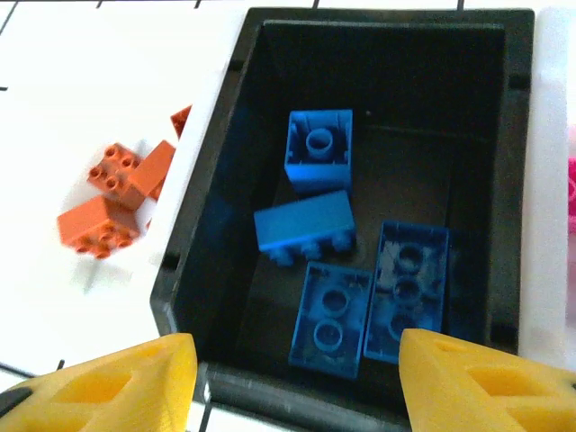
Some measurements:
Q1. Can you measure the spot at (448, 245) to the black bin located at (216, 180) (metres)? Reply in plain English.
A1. Roughly 0.109 m.

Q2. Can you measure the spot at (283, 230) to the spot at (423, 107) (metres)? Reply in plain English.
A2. Roughly 0.099 m.

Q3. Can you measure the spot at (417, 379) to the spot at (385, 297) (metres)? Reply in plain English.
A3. Roughly 0.086 m.

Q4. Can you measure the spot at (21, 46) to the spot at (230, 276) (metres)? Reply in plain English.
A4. Roughly 0.319 m.

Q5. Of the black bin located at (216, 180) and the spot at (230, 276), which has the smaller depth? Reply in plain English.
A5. The black bin located at (216, 180) is the nearer one.

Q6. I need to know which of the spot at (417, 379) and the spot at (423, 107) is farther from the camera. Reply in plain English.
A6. That would be the spot at (423, 107).

